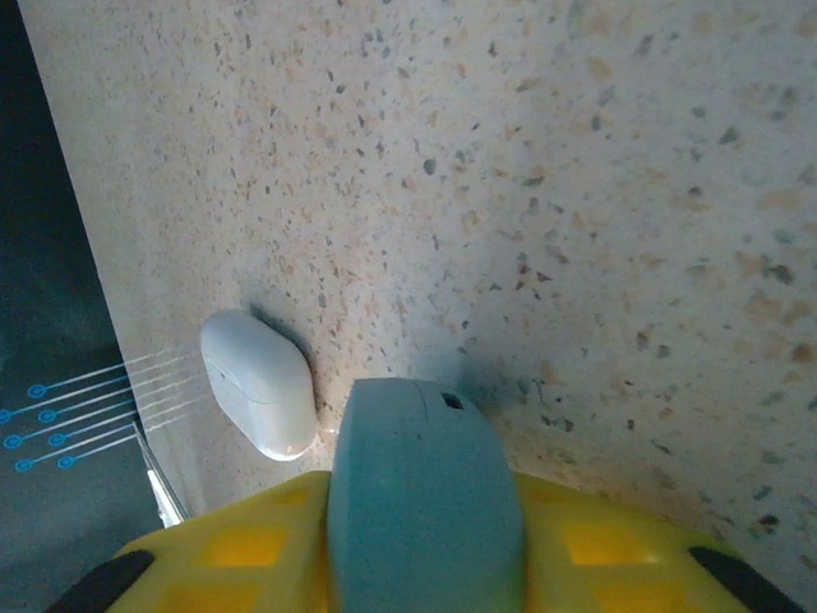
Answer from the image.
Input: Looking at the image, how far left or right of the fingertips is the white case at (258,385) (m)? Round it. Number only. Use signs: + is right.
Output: -0.05
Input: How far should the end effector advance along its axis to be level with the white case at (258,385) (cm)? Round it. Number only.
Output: 6
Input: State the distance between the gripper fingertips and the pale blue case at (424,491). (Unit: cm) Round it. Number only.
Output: 3
